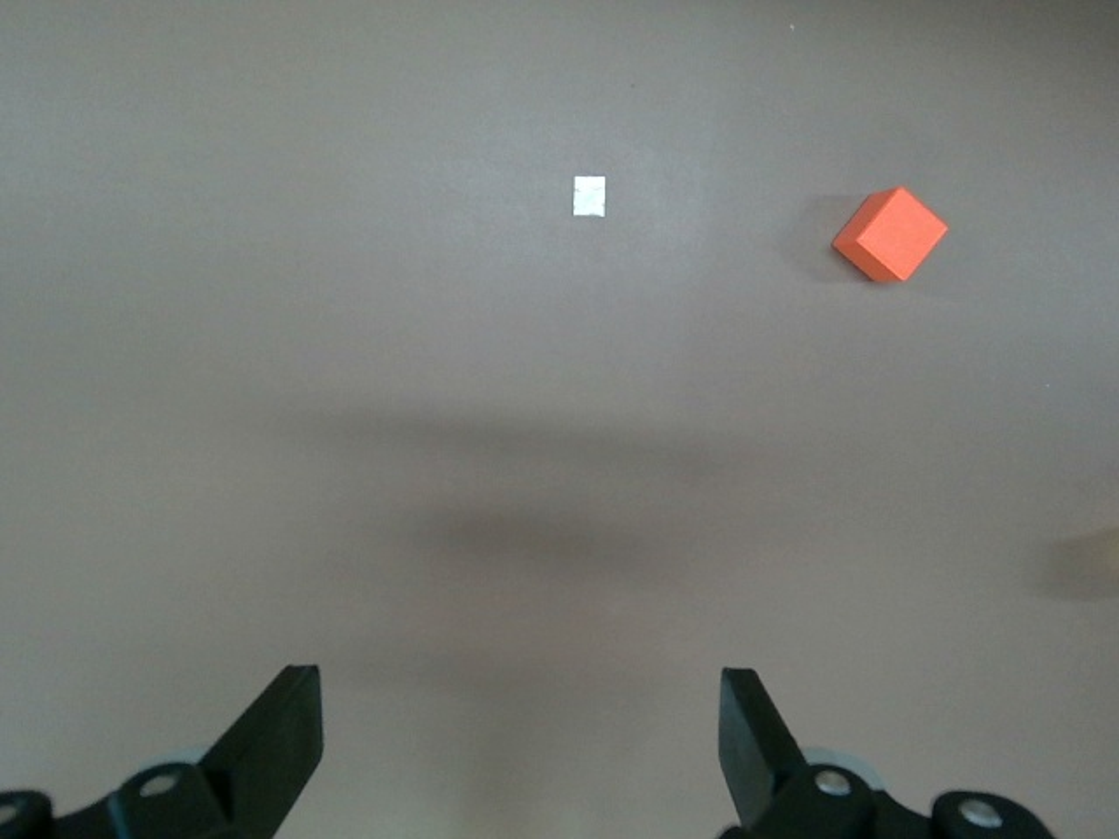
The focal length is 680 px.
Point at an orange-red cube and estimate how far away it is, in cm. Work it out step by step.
Location: (896, 231)
Opposite edges: (858, 208), (921, 261)
Size in the image = √((921 − 858)² + (261 − 208)²) = 82 px
Real size ≈ 6.1 cm
Distance from the camera = focal length × real size ÷ size in the image = 680 × 6.1 ÷ 82 = 50.6 cm
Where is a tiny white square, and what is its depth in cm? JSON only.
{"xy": [588, 184], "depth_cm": 52.4}
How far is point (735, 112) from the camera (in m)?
0.515
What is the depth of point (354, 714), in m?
0.613
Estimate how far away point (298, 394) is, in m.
0.554
